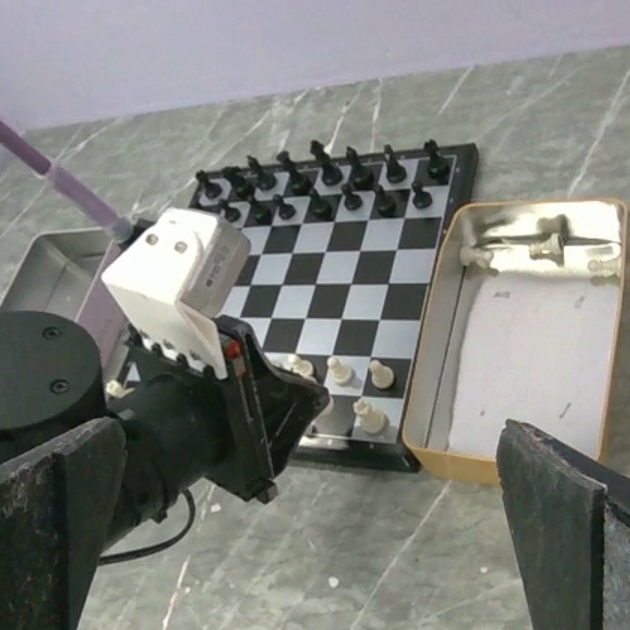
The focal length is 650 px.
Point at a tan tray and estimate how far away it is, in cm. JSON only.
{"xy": [519, 333], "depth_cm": 45.7}
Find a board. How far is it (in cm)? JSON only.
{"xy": [329, 293], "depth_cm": 52.4}
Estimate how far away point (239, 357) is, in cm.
31.0
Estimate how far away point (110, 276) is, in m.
0.295
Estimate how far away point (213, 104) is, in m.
0.749
